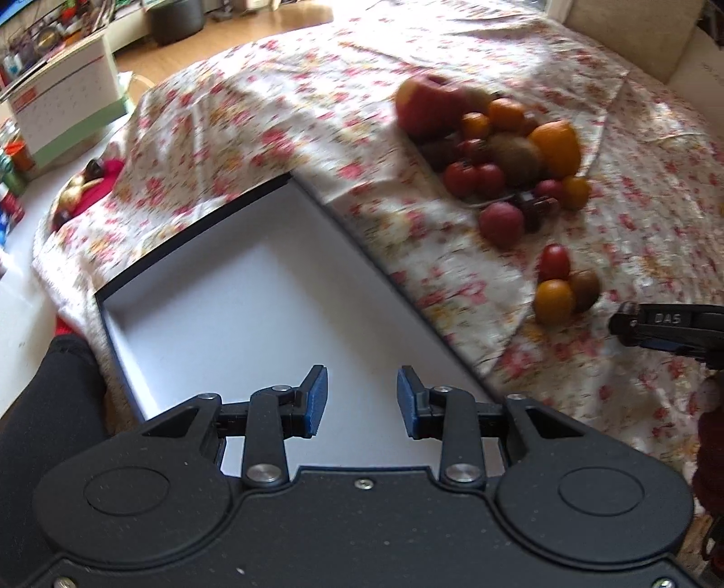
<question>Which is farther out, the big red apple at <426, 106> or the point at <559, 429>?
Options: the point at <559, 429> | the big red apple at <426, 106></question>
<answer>the big red apple at <426, 106></answer>
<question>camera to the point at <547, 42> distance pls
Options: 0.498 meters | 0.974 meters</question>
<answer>0.498 meters</answer>
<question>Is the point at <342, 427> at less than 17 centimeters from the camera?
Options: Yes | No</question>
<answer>No</answer>
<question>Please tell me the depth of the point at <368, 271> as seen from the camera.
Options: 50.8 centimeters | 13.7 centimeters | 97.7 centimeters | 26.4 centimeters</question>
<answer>26.4 centimeters</answer>
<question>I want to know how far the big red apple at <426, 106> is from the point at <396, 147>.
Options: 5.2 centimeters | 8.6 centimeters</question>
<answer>5.2 centimeters</answer>
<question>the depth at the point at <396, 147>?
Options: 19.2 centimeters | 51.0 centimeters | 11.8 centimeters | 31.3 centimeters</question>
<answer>31.3 centimeters</answer>
